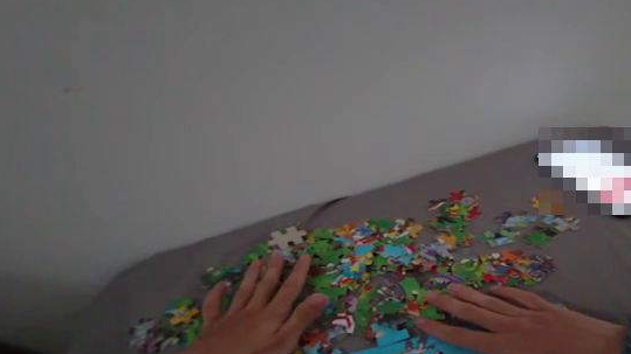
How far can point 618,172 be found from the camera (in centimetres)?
35.0

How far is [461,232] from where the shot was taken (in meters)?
0.367

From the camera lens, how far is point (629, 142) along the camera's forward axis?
1.347 ft

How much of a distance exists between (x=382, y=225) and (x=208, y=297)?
19.9cm

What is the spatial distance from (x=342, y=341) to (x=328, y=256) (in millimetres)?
125

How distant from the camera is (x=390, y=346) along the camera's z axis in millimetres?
279

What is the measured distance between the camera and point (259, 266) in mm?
405

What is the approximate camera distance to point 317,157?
52.5 centimetres

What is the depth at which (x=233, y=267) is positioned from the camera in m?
0.437

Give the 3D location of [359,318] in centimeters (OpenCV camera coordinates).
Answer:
(3.6, 16.8, 31.5)

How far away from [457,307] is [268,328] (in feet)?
0.512

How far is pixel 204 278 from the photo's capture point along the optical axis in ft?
1.426

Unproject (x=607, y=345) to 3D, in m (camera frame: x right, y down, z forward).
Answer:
(0.162, 0.126, 0.162)

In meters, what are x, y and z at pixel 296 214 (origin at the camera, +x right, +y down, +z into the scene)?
(-0.022, 0.064, 0.488)

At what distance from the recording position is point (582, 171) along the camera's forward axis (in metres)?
0.380
